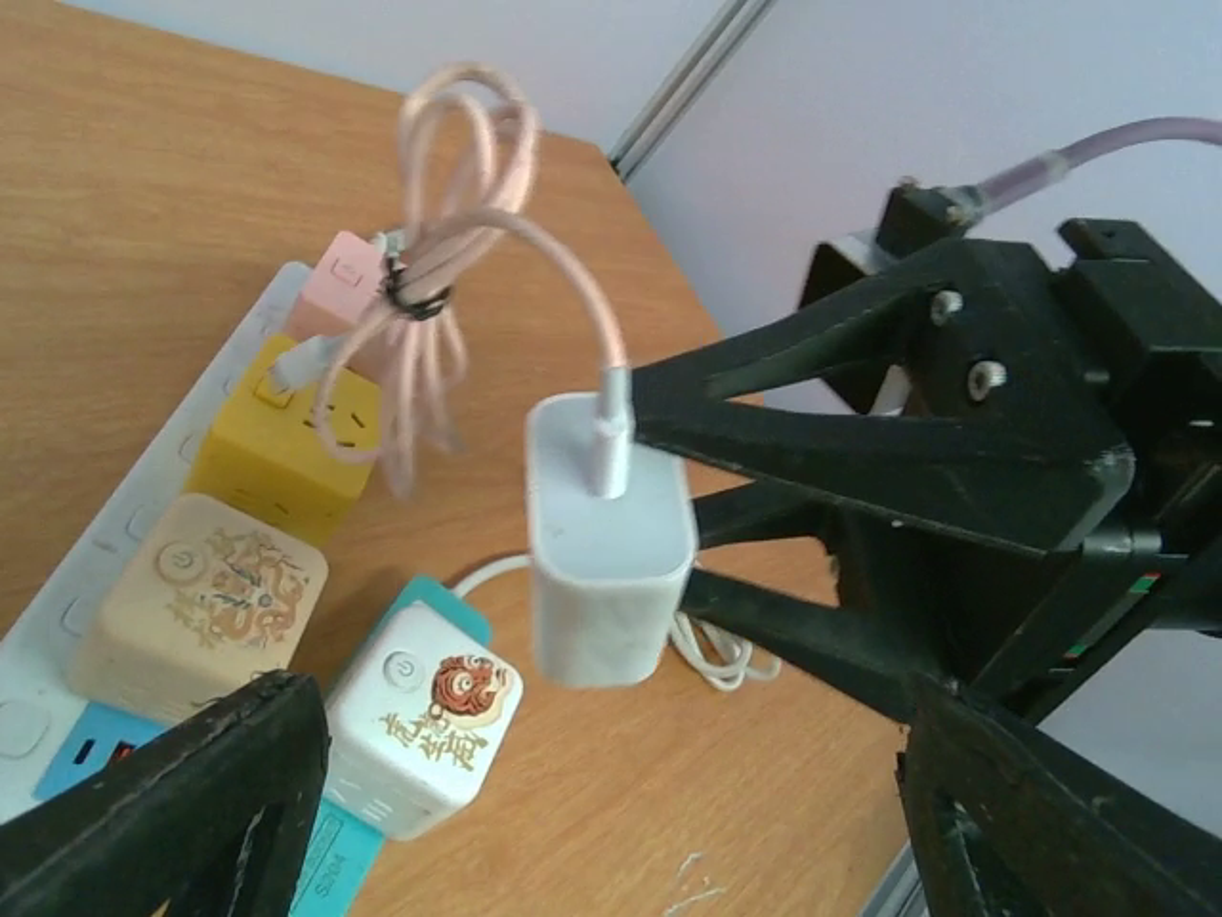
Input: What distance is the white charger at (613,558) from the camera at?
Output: 12.4 centimetres
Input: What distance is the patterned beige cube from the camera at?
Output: 23.2 centimetres
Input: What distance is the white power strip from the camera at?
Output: 23.9 centimetres
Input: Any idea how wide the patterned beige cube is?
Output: 5.5 centimetres
